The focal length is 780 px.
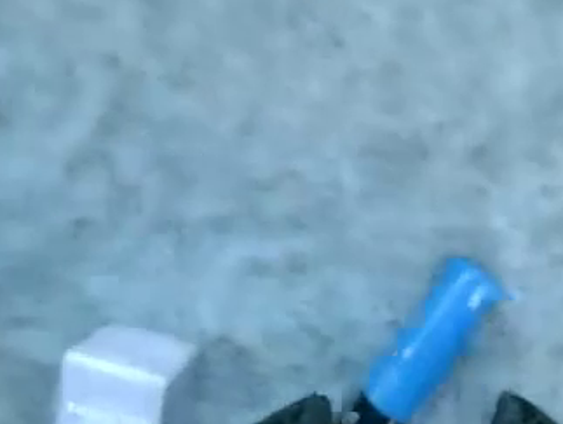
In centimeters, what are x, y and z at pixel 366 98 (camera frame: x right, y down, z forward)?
(1.3, -1.7, 11.8)

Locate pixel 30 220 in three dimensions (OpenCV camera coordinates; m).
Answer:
(-0.040, 0.002, 0.134)

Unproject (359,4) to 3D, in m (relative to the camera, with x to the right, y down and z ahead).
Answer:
(0.011, -0.030, 0.116)

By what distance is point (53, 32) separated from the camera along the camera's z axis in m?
0.127

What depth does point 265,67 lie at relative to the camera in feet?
0.396

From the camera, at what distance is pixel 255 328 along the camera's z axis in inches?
5.07

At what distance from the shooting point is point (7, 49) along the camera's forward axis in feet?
0.423

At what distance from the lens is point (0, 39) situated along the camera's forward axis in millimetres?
129

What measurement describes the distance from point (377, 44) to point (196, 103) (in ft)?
0.095

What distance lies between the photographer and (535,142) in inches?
4.50

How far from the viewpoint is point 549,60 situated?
112mm

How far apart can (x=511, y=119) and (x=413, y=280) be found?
29 millimetres

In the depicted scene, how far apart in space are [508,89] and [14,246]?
0.270ft

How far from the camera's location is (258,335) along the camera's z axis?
5.08 inches

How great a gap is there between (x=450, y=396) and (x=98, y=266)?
61 millimetres

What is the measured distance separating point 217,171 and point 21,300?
4.0cm

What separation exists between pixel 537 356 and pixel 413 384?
0.069 ft

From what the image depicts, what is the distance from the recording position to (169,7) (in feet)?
0.402
